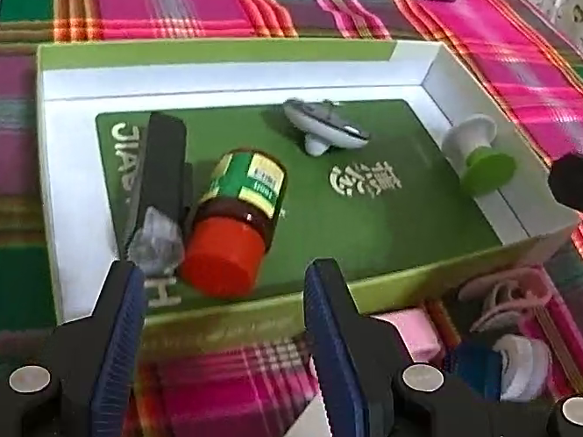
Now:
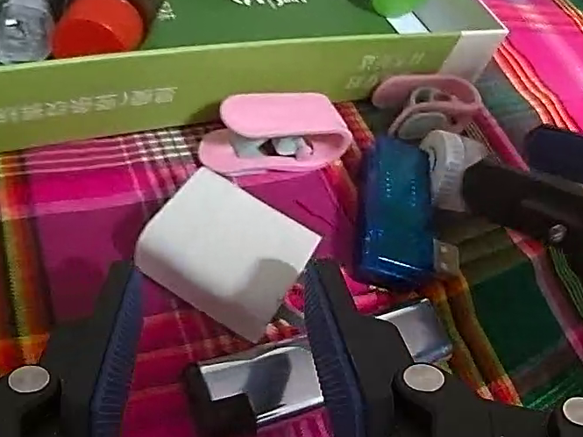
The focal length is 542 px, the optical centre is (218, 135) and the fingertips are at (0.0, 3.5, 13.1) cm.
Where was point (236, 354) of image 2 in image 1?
out of view
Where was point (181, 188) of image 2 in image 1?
[299, 412]
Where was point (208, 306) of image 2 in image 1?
out of view
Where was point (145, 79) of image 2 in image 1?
[272, 316]
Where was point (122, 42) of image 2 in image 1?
[247, 272]
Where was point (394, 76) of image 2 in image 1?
[479, 277]
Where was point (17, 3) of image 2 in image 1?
[150, 230]
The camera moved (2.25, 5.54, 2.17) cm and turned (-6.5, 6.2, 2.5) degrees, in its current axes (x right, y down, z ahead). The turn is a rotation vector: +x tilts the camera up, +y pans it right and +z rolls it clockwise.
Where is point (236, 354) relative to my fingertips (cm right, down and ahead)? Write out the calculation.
Same point in image 1: out of view, so can't triangulate
Depth by eye ≈ 12.7 cm
Right of the camera ≈ 0.4 cm
Down from the camera ≈ 5.4 cm
From the fingertips = (right, down, depth) - fingertips = (0.4, 5.4, 12.7) - (0.0, 3.5, 13.1) = (0.4, 1.9, -0.4) cm
Would closing now pinch that exact spot? maybe
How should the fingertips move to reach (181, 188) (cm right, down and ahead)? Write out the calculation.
Same point in image 1: (299, 412)
Lens distortion: too large to triangulate
Depth by eye ≈ 14.3 cm
Right of the camera = (x - centre x) × depth / focal length = (181 - 218) × 14.3 / 542 = -1.0 cm
Down from the camera = (y - centre y) × depth / focal length = (188 - 135) × 14.3 / 542 = 1.4 cm
From the fingertips = (right, down, depth) - fingertips = (-1.0, 1.4, 14.3) - (0.0, 3.5, 13.1) = (-1.0, -2.1, 1.2) cm
Would closing now pinch that exact spot? no
